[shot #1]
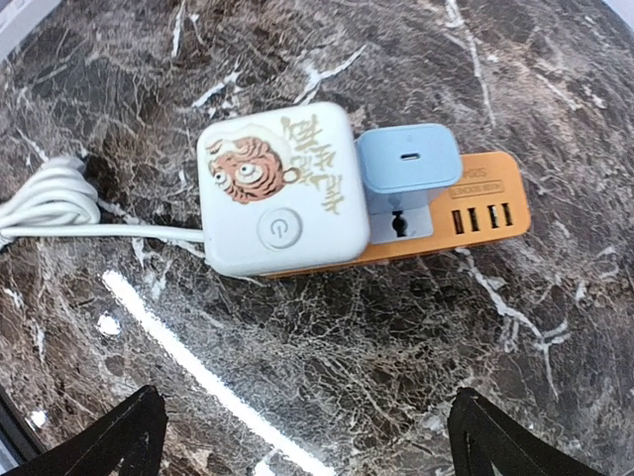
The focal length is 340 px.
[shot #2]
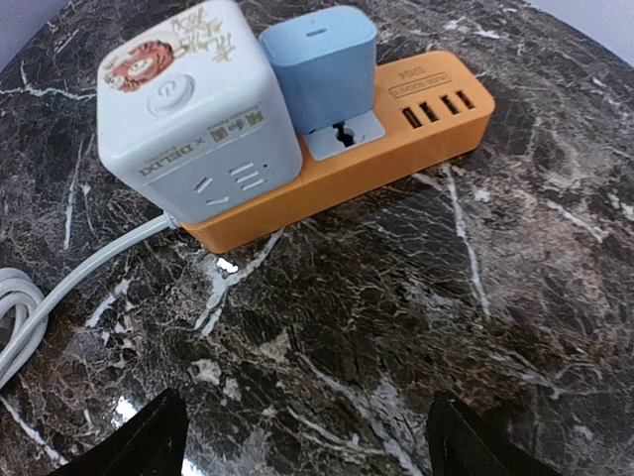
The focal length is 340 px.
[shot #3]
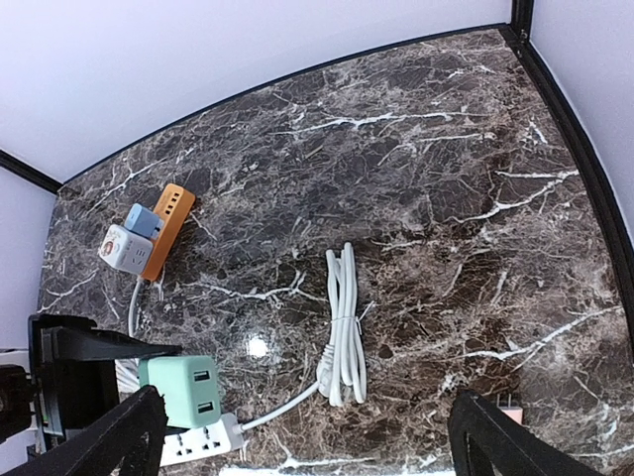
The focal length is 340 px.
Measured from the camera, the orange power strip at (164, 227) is 0.502 meters away.
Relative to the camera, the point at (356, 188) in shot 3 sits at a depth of 0.439 meters.
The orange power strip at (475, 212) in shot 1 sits 0.165 meters from the camera.
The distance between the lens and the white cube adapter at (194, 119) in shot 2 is 0.082 meters.
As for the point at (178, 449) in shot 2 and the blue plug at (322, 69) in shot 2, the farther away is the blue plug at (322, 69) in shot 2.
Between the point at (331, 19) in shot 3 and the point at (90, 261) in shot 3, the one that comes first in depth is the point at (331, 19) in shot 3.
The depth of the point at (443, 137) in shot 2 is 0.143 meters.
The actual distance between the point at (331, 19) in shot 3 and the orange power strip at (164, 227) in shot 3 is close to 0.430 meters.
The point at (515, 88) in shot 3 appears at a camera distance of 0.398 meters.
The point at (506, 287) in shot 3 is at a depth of 0.331 meters.
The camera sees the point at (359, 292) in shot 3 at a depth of 0.392 meters.
